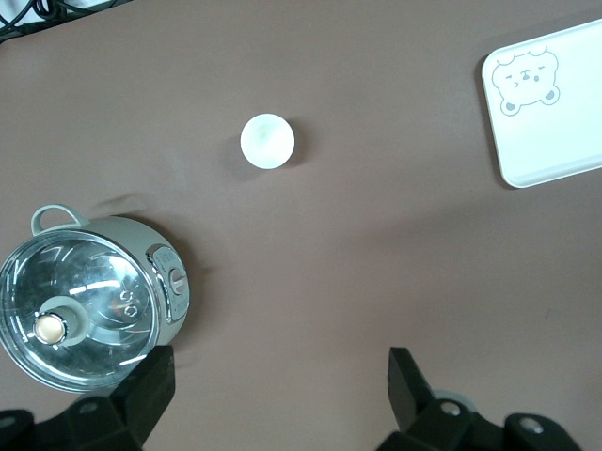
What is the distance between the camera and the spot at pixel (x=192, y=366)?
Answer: The spot at pixel (x=192, y=366) has a depth from the camera of 66.3 cm.
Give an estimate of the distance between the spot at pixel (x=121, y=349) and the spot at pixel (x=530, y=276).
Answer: The Euclidean distance from the spot at pixel (x=121, y=349) to the spot at pixel (x=530, y=276) measures 67.7 cm.
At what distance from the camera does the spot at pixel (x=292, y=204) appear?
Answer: Along the camera's viewing axis, the spot at pixel (x=292, y=204) is 61.3 cm out.
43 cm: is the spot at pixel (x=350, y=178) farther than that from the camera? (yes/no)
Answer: Yes
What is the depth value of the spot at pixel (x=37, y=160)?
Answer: The distance from the camera to the spot at pixel (x=37, y=160) comes out to 61.6 cm.
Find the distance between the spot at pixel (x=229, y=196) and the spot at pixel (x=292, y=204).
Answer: Between the spot at pixel (x=229, y=196) and the spot at pixel (x=292, y=204), the distance is 10.7 cm.
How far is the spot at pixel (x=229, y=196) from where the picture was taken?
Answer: Measured from the camera, the spot at pixel (x=229, y=196) is 61.5 cm away.
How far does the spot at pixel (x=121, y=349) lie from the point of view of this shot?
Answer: The spot at pixel (x=121, y=349) appears at a camera distance of 55.3 cm.
